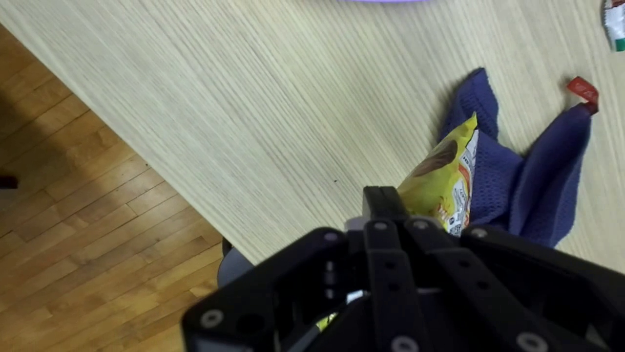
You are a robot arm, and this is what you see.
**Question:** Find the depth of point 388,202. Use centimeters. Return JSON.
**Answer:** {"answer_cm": 14.6}

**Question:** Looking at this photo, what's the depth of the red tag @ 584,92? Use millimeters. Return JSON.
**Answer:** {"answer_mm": 324}

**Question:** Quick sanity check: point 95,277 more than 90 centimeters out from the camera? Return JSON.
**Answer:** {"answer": true}

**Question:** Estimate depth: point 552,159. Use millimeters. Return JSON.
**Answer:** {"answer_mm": 352}

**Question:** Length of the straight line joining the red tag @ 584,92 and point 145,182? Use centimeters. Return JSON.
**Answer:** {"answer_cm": 113.1}

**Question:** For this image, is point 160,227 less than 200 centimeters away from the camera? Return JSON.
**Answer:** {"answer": true}

